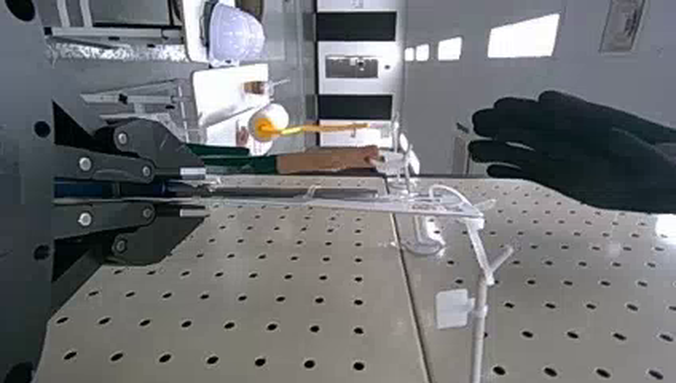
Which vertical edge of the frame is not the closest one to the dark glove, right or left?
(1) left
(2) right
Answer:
1
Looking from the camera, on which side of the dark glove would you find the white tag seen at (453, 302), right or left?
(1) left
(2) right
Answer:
1
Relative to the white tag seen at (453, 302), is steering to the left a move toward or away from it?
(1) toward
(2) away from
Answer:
2
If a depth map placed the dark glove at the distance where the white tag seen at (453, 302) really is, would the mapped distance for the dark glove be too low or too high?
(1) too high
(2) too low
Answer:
2
